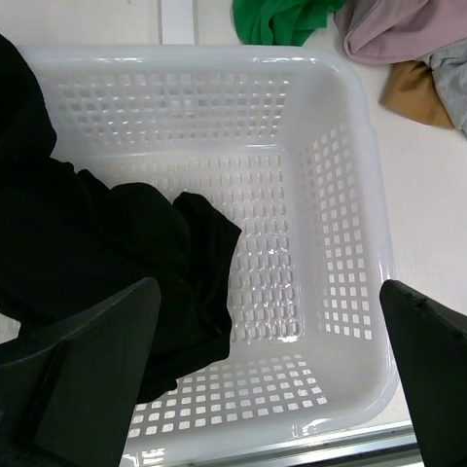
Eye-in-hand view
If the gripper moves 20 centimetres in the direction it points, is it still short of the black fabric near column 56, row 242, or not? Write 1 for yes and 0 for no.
0

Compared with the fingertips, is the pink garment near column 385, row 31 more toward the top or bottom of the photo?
top

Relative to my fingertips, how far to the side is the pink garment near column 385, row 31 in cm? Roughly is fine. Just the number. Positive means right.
10

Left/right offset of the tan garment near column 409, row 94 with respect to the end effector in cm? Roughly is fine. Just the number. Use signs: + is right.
14

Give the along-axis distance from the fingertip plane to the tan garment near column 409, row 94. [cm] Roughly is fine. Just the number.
28

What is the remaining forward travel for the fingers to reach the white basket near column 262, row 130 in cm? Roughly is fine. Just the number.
21

